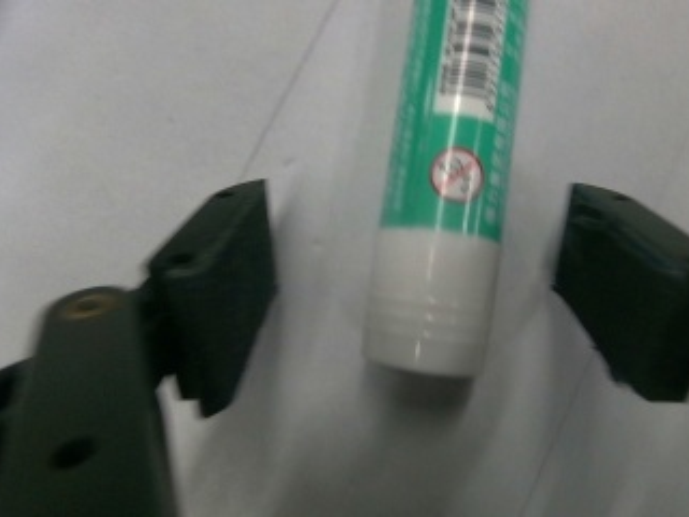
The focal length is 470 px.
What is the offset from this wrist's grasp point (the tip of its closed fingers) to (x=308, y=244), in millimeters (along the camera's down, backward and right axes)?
(1, -3, -22)

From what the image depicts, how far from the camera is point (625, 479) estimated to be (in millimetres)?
101

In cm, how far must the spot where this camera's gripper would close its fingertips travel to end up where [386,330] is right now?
2.5

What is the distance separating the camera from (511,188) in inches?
4.25

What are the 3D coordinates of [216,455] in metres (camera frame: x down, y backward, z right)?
(0.044, -0.108, -0.029)

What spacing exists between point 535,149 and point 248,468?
3.91 inches

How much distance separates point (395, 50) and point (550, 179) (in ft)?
0.160

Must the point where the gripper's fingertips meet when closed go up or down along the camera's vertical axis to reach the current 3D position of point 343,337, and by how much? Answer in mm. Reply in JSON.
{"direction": "down", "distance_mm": 23}

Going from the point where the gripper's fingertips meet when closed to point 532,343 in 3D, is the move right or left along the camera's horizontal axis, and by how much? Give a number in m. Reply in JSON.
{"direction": "right", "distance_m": 0.029}

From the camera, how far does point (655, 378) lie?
0.211 feet

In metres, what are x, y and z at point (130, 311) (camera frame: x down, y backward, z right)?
(0.007, -0.067, -0.029)

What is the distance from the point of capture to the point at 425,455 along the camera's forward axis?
0.105 metres

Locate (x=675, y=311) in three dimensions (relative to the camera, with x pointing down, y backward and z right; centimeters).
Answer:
(0.7, -6.0, 4.5)

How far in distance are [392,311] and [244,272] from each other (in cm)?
2.8

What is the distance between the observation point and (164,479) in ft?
0.157

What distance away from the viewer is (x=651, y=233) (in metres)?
0.067

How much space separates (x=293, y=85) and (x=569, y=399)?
0.098m

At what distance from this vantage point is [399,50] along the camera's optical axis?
0.112 metres

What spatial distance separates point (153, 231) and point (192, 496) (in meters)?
0.061

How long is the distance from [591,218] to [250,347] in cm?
6.5

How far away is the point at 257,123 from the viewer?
4.45 inches

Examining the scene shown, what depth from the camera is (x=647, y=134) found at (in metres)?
0.107
